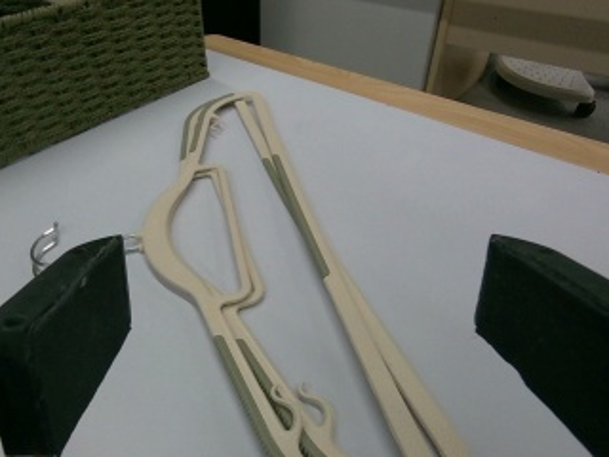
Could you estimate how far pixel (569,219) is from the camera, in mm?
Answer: 325 mm.
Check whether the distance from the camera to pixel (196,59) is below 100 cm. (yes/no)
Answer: Yes.
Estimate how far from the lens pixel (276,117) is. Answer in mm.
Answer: 442 mm.
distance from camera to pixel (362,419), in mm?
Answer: 212 mm.
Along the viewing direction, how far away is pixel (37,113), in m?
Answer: 0.375 m.
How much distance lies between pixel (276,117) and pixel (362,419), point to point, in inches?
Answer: 12.6 in.
